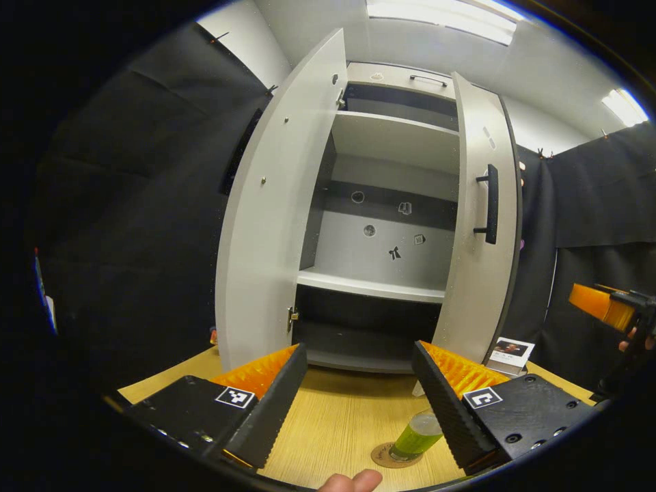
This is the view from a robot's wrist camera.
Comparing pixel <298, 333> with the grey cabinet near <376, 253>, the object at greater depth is the grey cabinet near <376, 253>.
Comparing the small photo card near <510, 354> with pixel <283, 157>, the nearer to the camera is pixel <283, 157>.
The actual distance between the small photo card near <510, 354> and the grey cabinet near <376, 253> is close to twenty-four inches.
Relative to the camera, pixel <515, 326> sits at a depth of thirty-three inches.
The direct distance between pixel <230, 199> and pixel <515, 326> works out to fifty-six inches.
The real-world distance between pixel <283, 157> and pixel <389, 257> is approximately twenty-one inches.
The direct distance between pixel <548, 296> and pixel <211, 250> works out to seventy-four inches.
